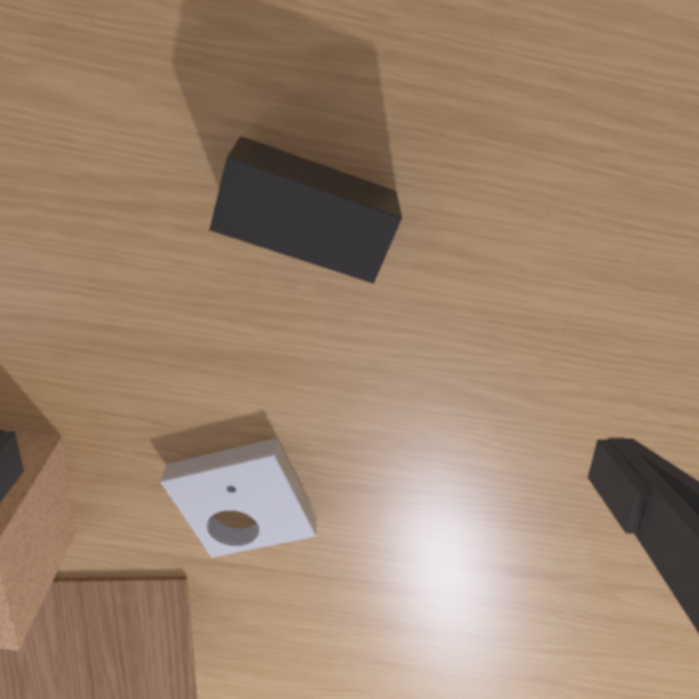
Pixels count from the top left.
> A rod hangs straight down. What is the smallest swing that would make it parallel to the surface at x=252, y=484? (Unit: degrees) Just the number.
90
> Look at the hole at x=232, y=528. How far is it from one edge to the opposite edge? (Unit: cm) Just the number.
3.2
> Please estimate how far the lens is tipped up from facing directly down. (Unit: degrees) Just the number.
33
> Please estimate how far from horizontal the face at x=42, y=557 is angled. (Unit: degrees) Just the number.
90
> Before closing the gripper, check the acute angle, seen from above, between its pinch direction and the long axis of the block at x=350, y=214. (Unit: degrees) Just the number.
17
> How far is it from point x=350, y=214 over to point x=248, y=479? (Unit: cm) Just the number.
17.1
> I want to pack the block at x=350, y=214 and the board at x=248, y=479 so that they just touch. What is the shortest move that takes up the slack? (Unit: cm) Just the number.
12.2
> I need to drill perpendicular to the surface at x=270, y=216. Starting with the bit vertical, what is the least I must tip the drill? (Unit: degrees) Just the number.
0
